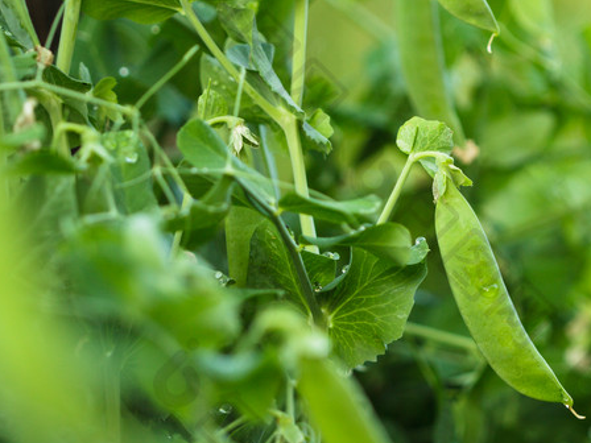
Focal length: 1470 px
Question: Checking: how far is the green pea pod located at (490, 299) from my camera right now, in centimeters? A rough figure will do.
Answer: I'd say 43 cm.

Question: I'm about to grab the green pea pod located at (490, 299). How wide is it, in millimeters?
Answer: Maybe 14 mm.

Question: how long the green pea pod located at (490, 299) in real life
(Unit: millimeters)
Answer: It measures roughly 70 mm.

